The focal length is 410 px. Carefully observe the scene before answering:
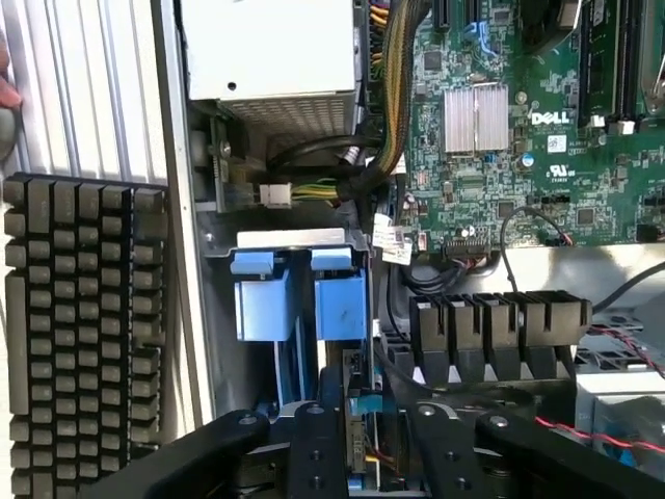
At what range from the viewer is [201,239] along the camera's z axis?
164 millimetres

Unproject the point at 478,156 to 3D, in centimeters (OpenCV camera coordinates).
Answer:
(10.6, -7.1, 29.5)

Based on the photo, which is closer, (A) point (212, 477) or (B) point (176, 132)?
(A) point (212, 477)

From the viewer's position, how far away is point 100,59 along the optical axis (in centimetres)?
31.8

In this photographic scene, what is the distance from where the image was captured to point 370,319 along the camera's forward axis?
0.175 meters

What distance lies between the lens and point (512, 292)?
0.260 m

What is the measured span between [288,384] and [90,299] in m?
0.191

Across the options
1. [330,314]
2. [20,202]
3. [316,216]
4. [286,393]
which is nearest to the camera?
[330,314]

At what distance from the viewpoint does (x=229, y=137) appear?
187 mm

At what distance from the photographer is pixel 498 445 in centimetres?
8.9

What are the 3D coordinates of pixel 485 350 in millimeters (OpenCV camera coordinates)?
(91, 57, 241)

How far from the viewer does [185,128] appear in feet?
0.510

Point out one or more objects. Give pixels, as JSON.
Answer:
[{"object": "disk", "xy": [358, 416]}]

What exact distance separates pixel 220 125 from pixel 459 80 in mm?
188

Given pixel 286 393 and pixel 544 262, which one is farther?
pixel 544 262

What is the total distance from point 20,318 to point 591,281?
445mm

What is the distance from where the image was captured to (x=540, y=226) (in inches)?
11.87
